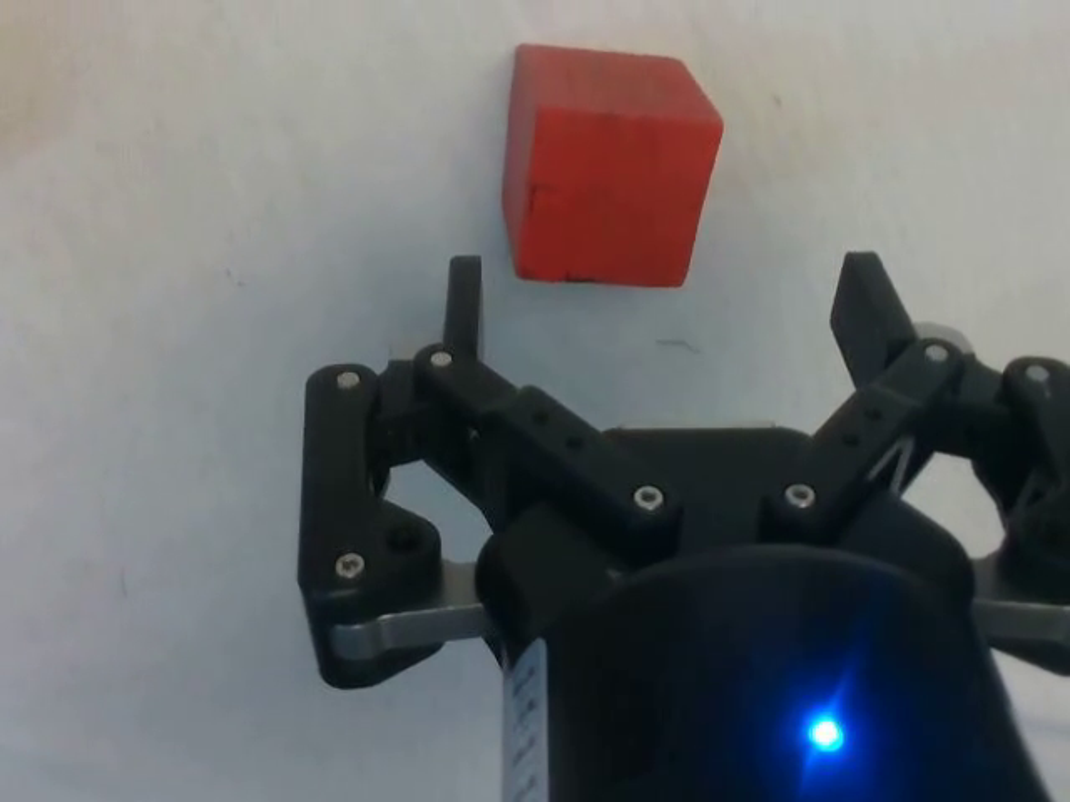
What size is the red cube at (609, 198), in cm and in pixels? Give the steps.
True size ≈ 6.5 cm
Opposite edges: (602, 282), (622, 53)
Size in pixels = √((622 − 602)² + (282 − 53)²) = 230 px
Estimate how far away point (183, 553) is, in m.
0.390
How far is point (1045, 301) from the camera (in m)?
0.372
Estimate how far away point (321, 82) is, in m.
0.289
